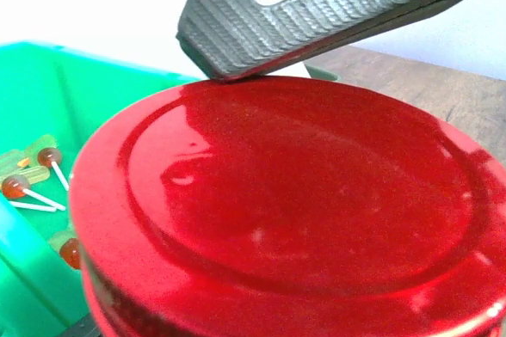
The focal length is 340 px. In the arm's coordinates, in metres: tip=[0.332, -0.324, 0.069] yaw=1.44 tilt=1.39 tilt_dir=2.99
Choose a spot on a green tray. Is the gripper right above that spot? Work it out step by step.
Green tray: pixel (57, 90)
Going straight down, the gripper lands at: (270, 302)
Offset right in the picture ~ -0.143 m
Offset up in the picture ~ 0.163 m
Picture right, in the arm's axes = (cos(yaw), sin(yaw)) = (cos(1.44), sin(1.44)) = (0.130, 0.991)
Picture up, in the arm's axes = (-sin(yaw), cos(yaw)) = (-0.991, 0.130)
Move = offset right * picture right + offset up * picture up = -0.143 * (0.130, 0.991) + 0.163 * (-0.991, 0.130) = (-0.180, -0.121) m
Goal = tip + move = (0.332, -0.324) + (-0.180, -0.121) = (0.152, -0.445) m
Length of the move = sqrt((-0.180)**2 + (-0.121)**2) = 0.217 m
Lined up (within 0.02 m)? 0.217 >= 0.02, so no
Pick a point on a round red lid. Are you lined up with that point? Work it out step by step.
Round red lid: pixel (283, 217)
Going straight down, the gripper lands at: (270, 302)
Offset right in the picture ~ -0.003 m
Offset up in the picture ~ -0.021 m, after correcting for the viewing angle (in raw pixels, the point is above the landing spot)
Picture right, in the arm's axes = (cos(yaw), sin(yaw)) = (cos(1.44), sin(1.44)) = (0.130, 0.991)
Picture up, in the arm's axes = (-sin(yaw), cos(yaw)) = (-0.991, 0.130)
Move = offset right * picture right + offset up * picture up = -0.003 * (0.130, 0.991) + (-0.021) * (-0.991, 0.130) = (0.020, -0.006) m
Goal = tip + move = (0.332, -0.324) + (0.020, -0.006) = (0.352, -0.330) m
Length of the move = sqrt(0.020**2 + (-0.006)**2) = 0.021 m
Lined up (within 0.02 m)? 0.021 >= 0.02, so no
